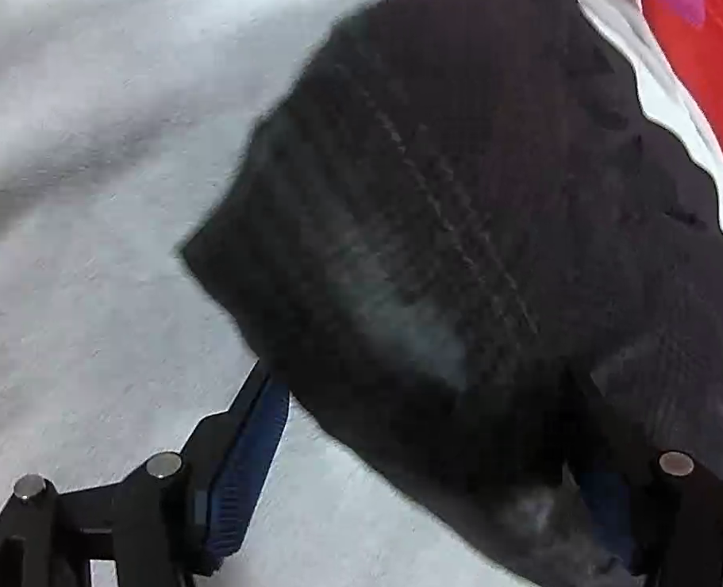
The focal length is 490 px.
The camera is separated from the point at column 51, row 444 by 10.1cm.
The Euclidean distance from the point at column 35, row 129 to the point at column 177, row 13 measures 6.7cm.
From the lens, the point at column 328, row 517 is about 14.0cm away.
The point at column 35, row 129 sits 10.9cm from the camera.
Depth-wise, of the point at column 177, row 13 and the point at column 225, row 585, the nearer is the point at column 225, row 585.
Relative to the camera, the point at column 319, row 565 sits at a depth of 13.4cm.
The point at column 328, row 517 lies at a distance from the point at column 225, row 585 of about 3.9cm.
